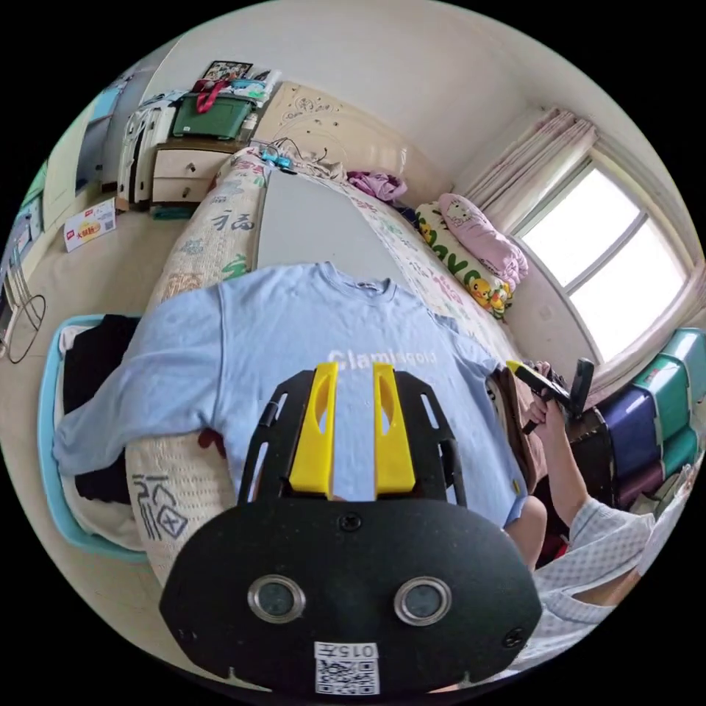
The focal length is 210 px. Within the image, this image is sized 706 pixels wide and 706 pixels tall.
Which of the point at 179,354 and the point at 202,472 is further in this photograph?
the point at 179,354

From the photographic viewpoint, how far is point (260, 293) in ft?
0.956

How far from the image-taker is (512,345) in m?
1.215

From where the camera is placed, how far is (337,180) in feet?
3.650

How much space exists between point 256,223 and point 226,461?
1.748 feet

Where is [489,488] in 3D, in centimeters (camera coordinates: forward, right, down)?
(33.0, 28.3, 27.3)

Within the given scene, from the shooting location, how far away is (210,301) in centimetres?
25.5

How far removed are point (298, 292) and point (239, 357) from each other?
16.3 centimetres

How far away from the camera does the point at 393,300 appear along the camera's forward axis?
1.612ft

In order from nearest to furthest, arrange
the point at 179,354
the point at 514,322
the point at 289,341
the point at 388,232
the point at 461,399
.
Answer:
the point at 179,354 < the point at 289,341 < the point at 461,399 < the point at 388,232 < the point at 514,322

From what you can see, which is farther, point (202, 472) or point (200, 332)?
point (200, 332)

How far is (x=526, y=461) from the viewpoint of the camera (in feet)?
1.365

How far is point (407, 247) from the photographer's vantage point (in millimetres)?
933

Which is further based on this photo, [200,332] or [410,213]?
[410,213]

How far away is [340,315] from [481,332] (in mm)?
778

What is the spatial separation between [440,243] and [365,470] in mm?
1510

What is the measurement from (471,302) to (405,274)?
0.605 m

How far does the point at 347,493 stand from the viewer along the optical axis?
0.206 meters

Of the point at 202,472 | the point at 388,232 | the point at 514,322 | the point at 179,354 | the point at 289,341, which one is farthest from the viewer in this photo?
the point at 514,322

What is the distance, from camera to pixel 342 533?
4.3cm

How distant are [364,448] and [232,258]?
0.405m

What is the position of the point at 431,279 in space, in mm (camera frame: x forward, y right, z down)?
(823, 328, -349)

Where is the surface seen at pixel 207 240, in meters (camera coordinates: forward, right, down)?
(0.329, -0.318, -0.256)
